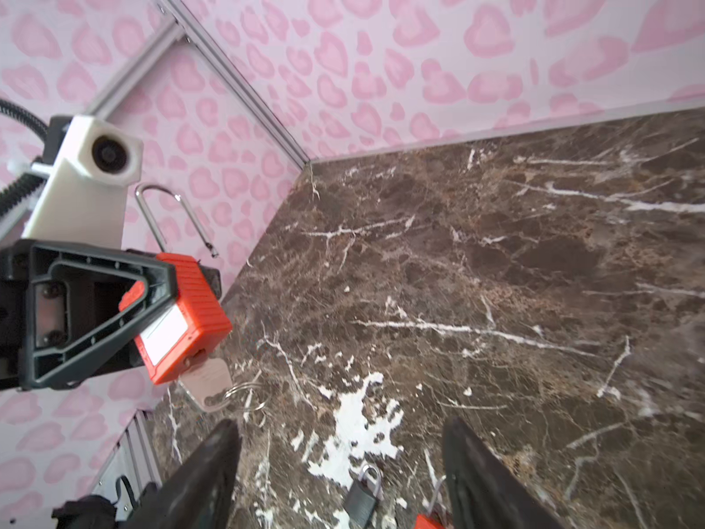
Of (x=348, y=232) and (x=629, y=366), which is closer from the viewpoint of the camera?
(x=629, y=366)

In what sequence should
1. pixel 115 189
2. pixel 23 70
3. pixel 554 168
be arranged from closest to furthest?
pixel 115 189 < pixel 554 168 < pixel 23 70

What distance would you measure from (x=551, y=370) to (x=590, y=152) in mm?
254

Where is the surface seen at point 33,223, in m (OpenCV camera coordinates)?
(-0.174, -0.021, 0.153)

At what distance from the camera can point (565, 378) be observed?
0.894ft

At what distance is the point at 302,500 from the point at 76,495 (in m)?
0.643

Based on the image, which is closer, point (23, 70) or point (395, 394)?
point (395, 394)

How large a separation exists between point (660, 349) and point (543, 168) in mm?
230

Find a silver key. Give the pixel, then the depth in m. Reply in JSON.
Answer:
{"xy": [210, 379], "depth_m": 0.136}

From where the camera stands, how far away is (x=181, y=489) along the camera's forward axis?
0.063 meters

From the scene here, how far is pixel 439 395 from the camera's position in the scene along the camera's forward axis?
323 millimetres

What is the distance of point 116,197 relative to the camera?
18.3cm

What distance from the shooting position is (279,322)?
540mm

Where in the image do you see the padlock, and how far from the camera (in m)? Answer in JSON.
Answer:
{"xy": [187, 316], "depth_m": 0.128}

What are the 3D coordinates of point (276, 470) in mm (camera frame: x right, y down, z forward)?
(-102, 257, 388)

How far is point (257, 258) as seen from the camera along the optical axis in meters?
0.712

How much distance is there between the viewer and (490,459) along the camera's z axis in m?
0.073

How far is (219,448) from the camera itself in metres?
0.077

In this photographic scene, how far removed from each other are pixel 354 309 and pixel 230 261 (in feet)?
1.555
